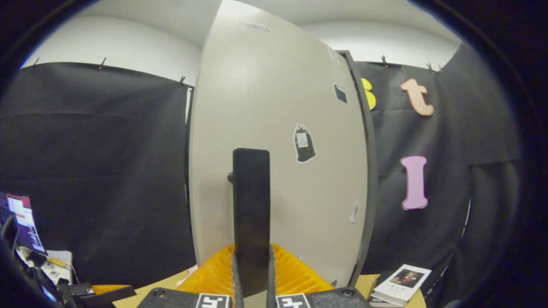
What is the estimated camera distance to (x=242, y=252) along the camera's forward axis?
0.358 ft

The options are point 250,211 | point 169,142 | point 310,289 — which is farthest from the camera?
point 169,142

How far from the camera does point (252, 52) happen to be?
6.76 inches

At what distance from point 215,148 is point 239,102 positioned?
2.07 inches

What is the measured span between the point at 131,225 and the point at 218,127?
610 millimetres

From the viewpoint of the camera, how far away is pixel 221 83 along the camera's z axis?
0.143 metres

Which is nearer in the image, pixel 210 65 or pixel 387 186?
pixel 210 65

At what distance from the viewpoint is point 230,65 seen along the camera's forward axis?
6.00 inches

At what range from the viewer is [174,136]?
24.97 inches

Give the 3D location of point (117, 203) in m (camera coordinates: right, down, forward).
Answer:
(-0.505, 0.162, 0.392)

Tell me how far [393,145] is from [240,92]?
81.3 centimetres

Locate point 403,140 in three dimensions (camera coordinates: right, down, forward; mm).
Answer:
(616, -95, 681)

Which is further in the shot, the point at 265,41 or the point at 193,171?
the point at 265,41

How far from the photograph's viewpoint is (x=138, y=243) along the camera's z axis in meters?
0.425

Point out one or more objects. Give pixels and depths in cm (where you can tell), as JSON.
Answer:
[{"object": "open door", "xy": [279, 138], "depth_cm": 17.0}, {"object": "lit monitor", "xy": [19, 219]}]

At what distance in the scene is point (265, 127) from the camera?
16.1 cm

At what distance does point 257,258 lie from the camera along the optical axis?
11.2 centimetres

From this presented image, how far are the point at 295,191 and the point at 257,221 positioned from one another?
0.223ft
